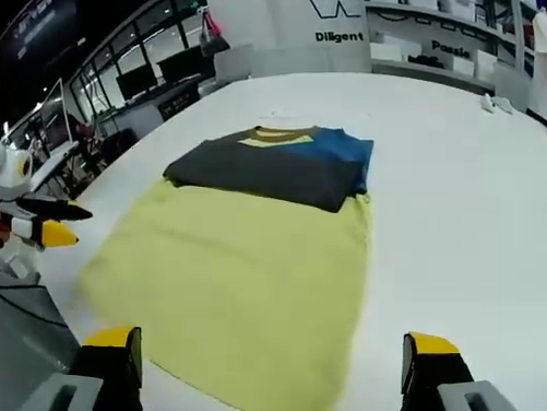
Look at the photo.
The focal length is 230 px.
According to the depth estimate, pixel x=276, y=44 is 2.055 meters from the camera.
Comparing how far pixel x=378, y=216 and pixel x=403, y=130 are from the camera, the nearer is pixel x=378, y=216.
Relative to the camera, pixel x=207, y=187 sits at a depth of 0.338 meters.
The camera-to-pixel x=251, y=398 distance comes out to 0.124 meters.
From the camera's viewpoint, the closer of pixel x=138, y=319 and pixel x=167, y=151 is pixel x=138, y=319.
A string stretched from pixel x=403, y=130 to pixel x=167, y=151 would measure 0.526 meters.
